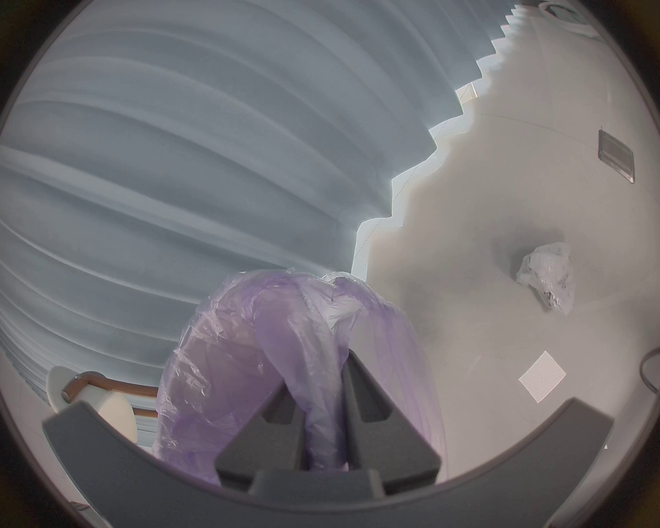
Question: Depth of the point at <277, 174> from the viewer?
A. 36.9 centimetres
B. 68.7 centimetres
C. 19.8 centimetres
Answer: A

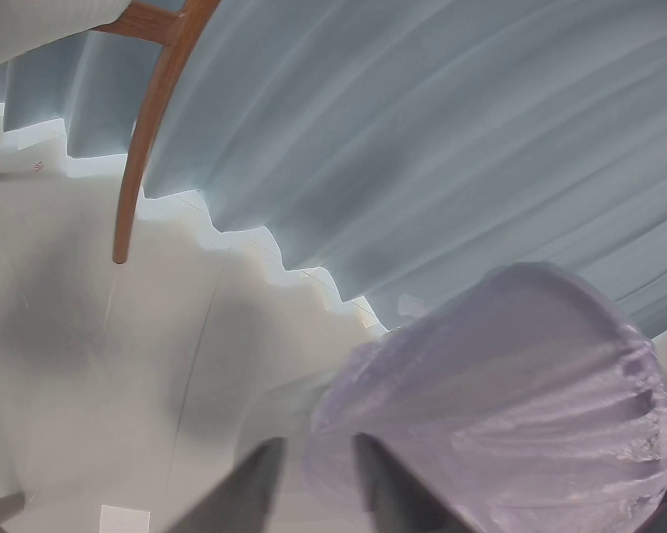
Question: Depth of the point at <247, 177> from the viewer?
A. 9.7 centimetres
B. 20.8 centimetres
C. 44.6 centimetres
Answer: C

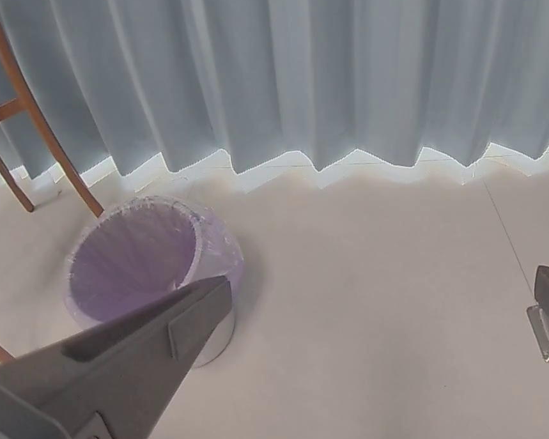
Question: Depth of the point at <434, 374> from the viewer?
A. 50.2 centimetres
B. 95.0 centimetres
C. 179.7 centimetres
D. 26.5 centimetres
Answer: A

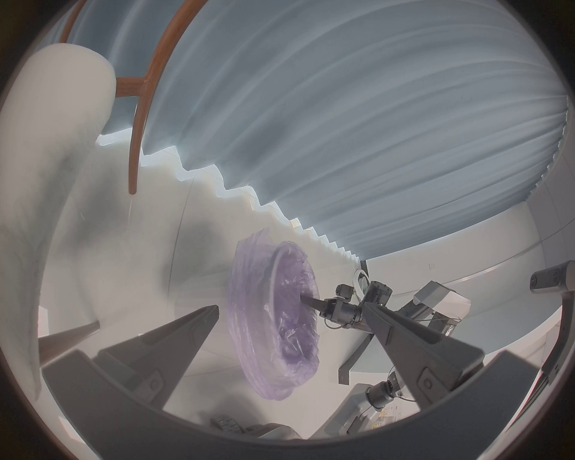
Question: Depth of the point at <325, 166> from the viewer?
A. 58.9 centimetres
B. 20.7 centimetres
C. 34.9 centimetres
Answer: A

